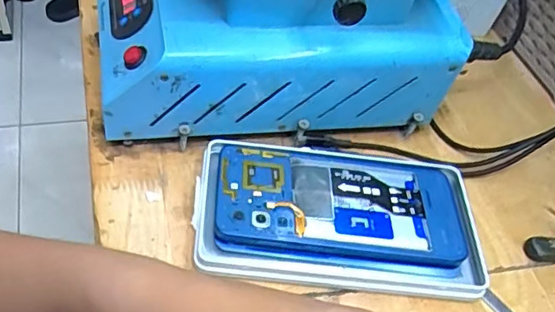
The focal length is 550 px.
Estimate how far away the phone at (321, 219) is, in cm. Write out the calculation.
Edges: (193, 206), (478, 236)
Physical size parallel to the image plane: about 18.9 cm
Apparent size = sqrt((478 - 193)^2 + (236 - 206)^2) = 287 px
Depth = focal length * physical size / apparent size = 550 * 18.9 / 287 = 36.2 cm
